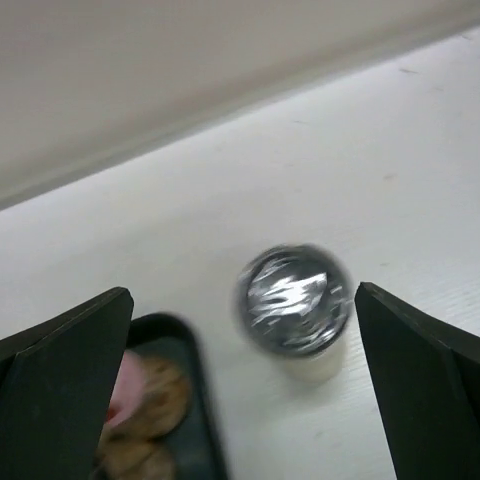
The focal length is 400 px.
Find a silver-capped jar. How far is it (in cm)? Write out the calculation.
Location: (294, 300)
Edge pixels: (238, 302), (347, 318)
Span in the image = sqrt((347 - 238)**2 + (318 - 302)**2) = 110 px
Physical span ~ 5.8 cm
Depth = focal length * physical span / span in the image = 400 * 5.8 / 110 = 21.1 cm
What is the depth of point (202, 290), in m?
0.368
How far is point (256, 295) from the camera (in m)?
0.214
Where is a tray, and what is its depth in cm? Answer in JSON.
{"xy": [189, 400], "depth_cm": 32.4}
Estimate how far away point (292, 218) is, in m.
0.381
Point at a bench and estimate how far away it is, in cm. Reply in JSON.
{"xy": [433, 150], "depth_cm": 38.4}
